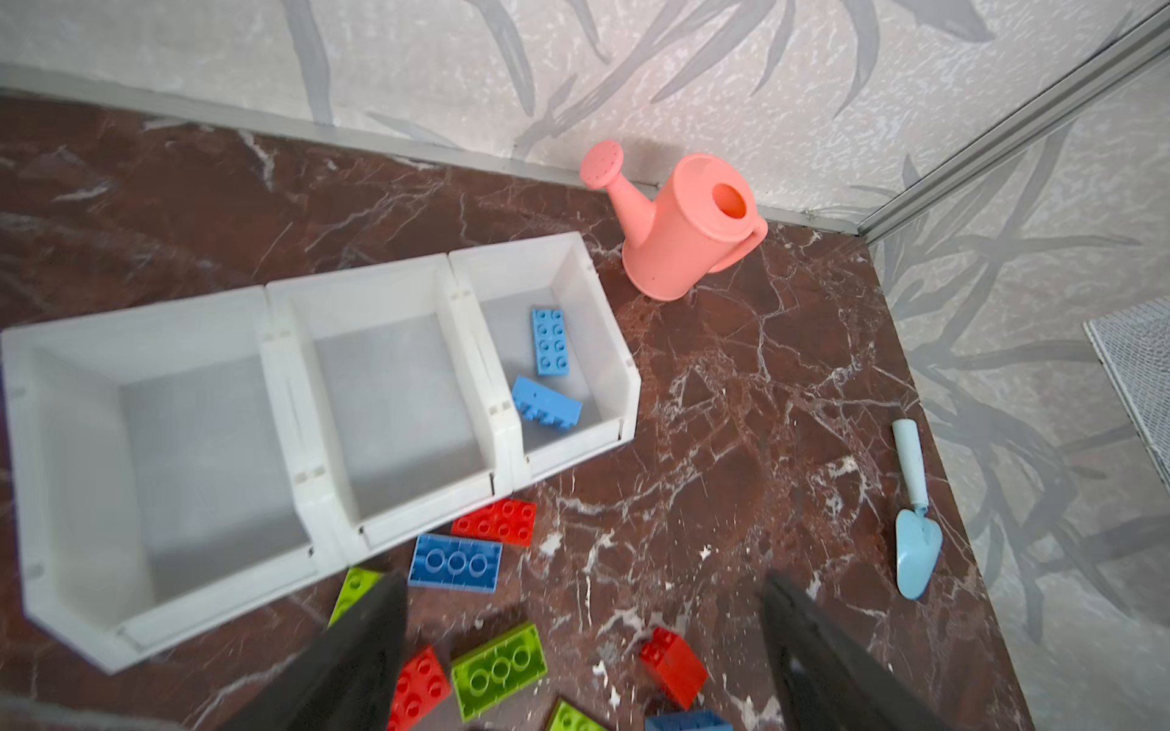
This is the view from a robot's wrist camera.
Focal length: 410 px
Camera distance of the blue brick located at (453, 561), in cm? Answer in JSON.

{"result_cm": 31.3}

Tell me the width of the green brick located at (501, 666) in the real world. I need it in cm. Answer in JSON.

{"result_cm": 4.0}

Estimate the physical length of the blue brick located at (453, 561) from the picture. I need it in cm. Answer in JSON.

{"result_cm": 6.4}

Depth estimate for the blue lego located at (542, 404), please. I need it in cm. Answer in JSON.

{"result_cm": 35.7}

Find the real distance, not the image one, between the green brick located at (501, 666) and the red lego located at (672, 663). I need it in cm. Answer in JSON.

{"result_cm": 13.6}

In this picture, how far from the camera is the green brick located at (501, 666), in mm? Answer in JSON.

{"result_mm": 304}

